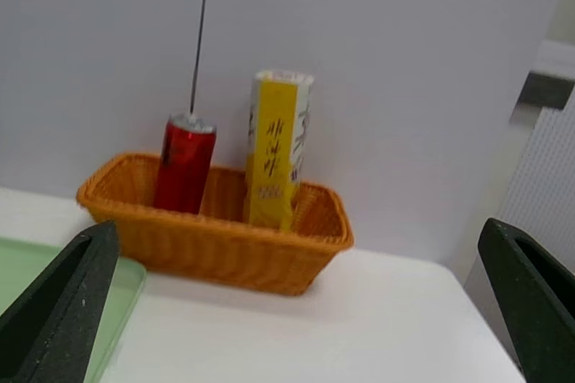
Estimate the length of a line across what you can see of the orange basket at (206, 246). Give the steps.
Actual size ≈ 27.7 cm
Opposite edges: (77, 197), (345, 248)
Apparent size = √((345 − 77)² + (248 − 197)²) = 273 px
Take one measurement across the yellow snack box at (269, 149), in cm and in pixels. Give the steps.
Actual size ≈ 6.3 cm
Opposite edges: (248, 147), (303, 153)
Apparent size = √((303 − 248)² + (153 − 147)²) = 55 px
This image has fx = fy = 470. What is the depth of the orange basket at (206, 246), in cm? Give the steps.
Distance = focal length × actual size ÷ apparent size = 470 × 27.7 ÷ 273 = 47.7 cm
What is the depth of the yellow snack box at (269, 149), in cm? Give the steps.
Distance = focal length × actual size ÷ apparent size = 470 × 6.3 ÷ 55 = 53.8 cm
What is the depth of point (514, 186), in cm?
171.7
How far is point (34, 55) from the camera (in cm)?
58.3
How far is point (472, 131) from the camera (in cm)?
62.1
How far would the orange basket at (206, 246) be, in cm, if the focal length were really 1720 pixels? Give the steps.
Distance = focal length × actual size ÷ apparent size = 1720 × 27.7 ÷ 273 = 174.5 cm
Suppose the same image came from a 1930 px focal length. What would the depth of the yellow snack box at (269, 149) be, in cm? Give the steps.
Distance = focal length × actual size ÷ apparent size = 1930 × 6.3 ÷ 55 = 221.1 cm
